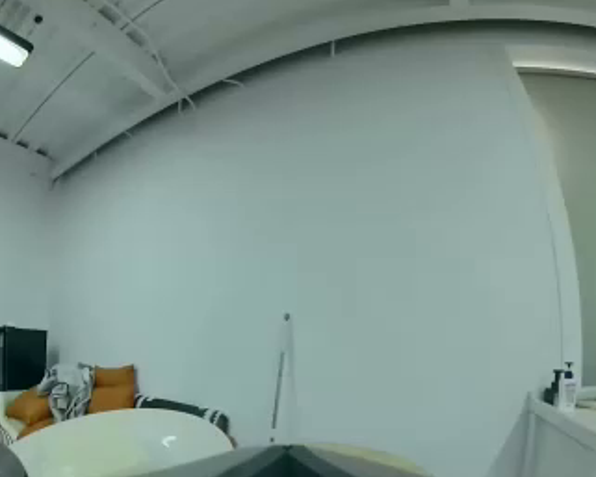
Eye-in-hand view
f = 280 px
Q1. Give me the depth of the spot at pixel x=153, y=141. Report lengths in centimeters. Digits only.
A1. 197.3

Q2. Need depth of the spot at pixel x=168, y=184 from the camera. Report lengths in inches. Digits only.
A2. 68.7

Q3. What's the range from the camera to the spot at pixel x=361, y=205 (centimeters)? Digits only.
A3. 122.7

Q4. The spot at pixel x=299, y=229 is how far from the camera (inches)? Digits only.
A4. 51.0

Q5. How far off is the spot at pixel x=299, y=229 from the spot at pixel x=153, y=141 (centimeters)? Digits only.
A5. 143.1

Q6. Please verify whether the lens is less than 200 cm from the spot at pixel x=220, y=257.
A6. Yes

